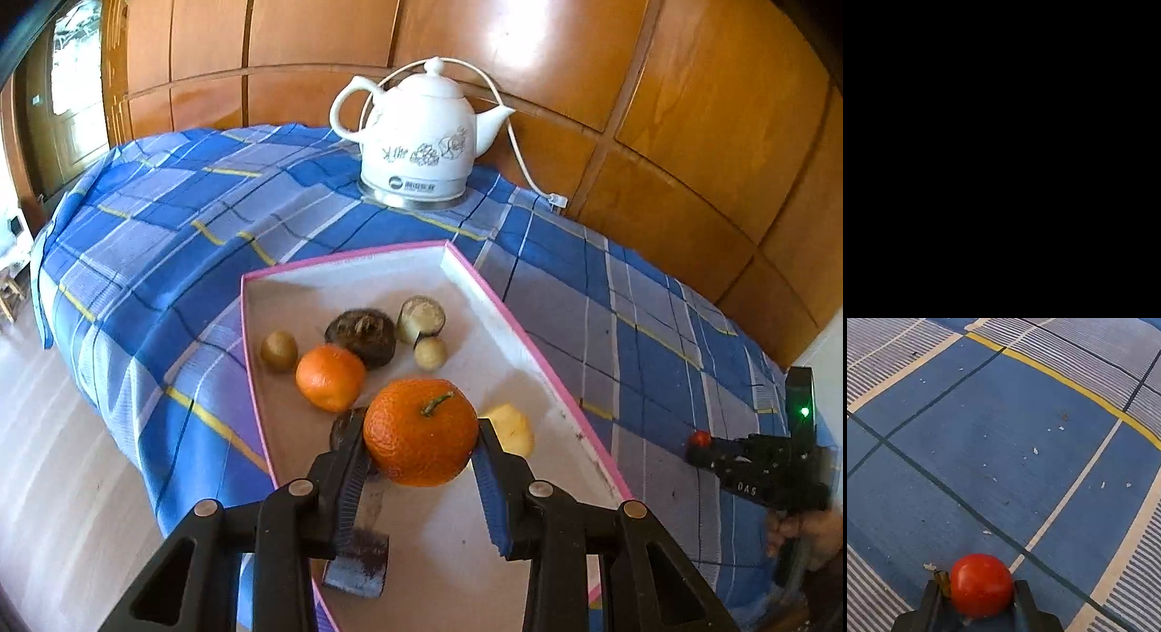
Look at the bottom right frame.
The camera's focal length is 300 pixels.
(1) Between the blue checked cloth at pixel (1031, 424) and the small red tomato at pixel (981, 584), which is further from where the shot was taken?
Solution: the blue checked cloth
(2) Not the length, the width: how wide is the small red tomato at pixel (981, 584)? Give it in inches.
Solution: 1.0 inches
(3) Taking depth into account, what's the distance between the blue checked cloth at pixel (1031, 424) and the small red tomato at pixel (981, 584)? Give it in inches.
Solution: 3.9 inches
